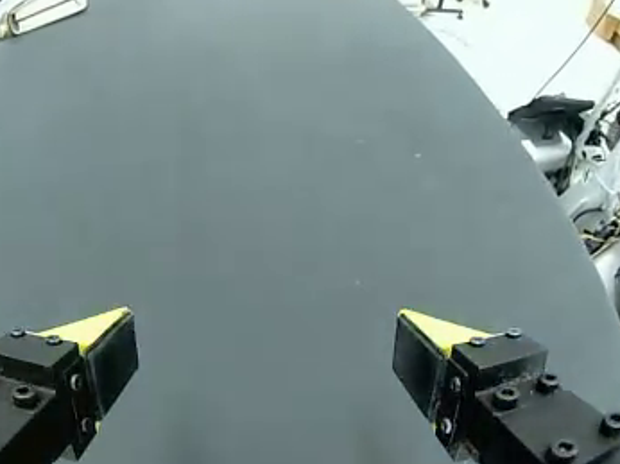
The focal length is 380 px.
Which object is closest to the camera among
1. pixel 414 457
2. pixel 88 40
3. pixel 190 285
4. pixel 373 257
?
pixel 414 457

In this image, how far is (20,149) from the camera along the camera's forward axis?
0.298 m

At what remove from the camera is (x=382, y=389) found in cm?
22.5

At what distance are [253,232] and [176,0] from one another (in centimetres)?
42.7

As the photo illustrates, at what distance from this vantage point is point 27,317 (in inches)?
8.56

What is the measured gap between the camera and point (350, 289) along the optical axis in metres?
0.260

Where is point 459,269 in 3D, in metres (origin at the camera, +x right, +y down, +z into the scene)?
(0.114, 0.031, 0.274)

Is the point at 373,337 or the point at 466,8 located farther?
the point at 466,8

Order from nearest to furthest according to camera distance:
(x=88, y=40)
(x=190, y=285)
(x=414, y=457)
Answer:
1. (x=414, y=457)
2. (x=190, y=285)
3. (x=88, y=40)

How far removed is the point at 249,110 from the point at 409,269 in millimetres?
207

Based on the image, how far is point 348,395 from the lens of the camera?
0.222 meters

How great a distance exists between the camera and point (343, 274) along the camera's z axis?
265mm

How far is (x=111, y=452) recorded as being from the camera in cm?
18.4

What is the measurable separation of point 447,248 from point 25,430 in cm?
28.3

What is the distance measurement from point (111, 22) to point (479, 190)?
523 mm

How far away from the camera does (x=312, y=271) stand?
264 millimetres

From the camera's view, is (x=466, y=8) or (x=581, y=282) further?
(x=466, y=8)

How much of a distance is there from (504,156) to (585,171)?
3.408 ft

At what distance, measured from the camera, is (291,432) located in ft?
0.679

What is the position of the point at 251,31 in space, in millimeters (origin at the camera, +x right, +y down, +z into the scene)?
(-69, -251, 424)

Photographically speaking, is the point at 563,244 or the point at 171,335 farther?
the point at 563,244

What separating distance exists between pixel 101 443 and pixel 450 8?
2.873 meters

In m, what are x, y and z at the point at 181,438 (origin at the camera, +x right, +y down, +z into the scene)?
(-0.072, 0.128, 0.197)
